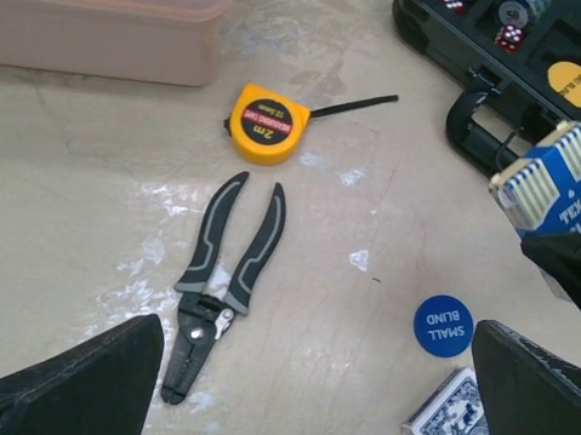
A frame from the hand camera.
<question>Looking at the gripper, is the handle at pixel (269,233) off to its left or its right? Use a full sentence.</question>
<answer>Compared with the jaws, the handle at pixel (269,233) is off to the left.</answer>
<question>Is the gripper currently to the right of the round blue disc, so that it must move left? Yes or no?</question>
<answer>No</answer>
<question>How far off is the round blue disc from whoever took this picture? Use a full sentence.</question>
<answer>The z-distance from the camera to the round blue disc is 41.1 centimetres.</answer>
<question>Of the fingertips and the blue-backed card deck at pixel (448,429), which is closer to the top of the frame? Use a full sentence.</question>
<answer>The fingertips are closer to the top edge than the blue-backed card deck at pixel (448,429).</answer>
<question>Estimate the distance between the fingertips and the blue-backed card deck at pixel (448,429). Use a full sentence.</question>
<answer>The distance from the fingertips to the blue-backed card deck at pixel (448,429) is 26.6 centimetres.</answer>
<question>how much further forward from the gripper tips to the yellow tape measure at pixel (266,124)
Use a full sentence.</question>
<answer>The fingertips would come level with the yellow tape measure at pixel (266,124) after a forward move of 25.9 centimetres.</answer>
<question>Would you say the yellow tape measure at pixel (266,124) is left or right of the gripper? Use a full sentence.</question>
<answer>Horizontally, the yellow tape measure at pixel (266,124) is offset from the gripper to the left.</answer>
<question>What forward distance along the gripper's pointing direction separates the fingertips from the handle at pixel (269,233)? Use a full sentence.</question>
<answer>To be level with the handle at pixel (269,233), the gripper must still advance 18.7 centimetres.</answer>
